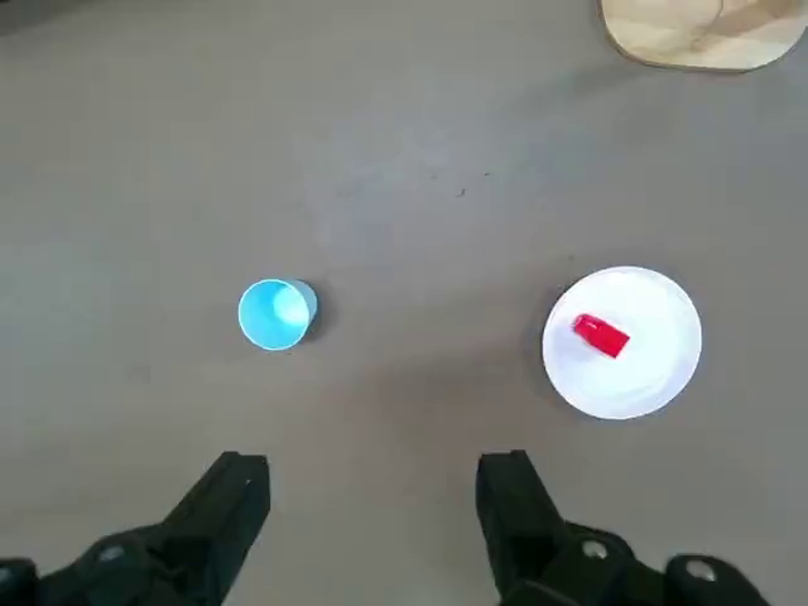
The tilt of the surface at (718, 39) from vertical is 84°.
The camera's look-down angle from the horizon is 80°.
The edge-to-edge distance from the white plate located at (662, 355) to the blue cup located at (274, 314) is 27 cm.
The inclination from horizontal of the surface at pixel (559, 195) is 0°.
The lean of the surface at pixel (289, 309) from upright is 88°.
